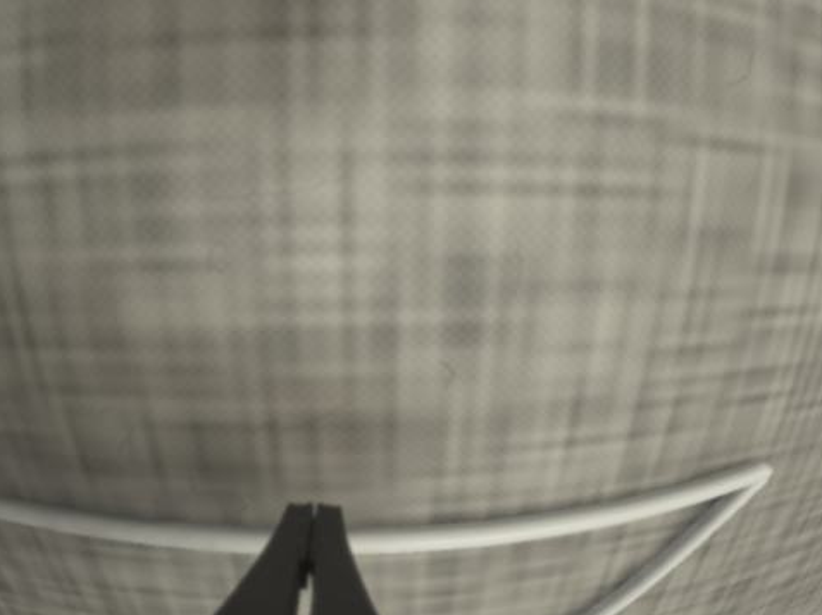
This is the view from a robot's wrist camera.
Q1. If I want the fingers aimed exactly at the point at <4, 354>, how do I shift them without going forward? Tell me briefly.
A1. Just 0.067 metres left and 0.028 metres up.

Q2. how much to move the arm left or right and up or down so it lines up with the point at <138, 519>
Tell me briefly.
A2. That's 0.043 metres left and 0.013 metres down.

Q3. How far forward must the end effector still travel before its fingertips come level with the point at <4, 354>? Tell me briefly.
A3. 0.009 metres more.

